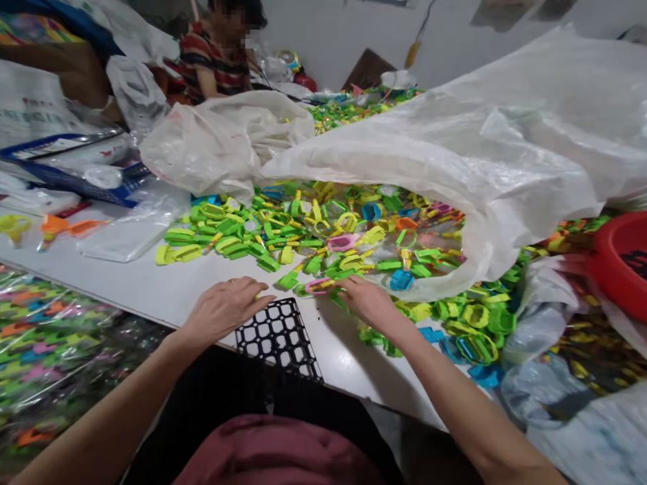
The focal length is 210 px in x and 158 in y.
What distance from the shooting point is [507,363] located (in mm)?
372

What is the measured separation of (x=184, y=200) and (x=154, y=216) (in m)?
0.097

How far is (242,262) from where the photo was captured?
480mm

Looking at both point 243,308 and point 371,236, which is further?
point 371,236

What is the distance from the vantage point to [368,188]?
53.2cm

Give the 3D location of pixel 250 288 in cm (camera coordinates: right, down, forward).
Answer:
(-10.4, 8.7, 29.7)

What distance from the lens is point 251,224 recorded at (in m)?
0.522

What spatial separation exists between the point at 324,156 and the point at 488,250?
1.365 feet

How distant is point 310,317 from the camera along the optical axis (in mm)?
405

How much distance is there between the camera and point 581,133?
364mm

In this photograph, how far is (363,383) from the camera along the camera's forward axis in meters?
0.337

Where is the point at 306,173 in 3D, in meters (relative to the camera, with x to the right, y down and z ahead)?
(-0.039, -0.212, 0.481)

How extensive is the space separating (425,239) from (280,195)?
15.94 inches

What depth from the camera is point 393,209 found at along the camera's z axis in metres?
0.529

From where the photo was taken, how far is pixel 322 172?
1.540 ft

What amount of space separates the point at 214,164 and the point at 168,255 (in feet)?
0.950

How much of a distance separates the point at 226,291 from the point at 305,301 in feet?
0.604

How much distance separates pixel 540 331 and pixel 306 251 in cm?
48.8

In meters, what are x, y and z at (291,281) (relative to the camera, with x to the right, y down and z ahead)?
(-0.069, 0.111, 0.454)
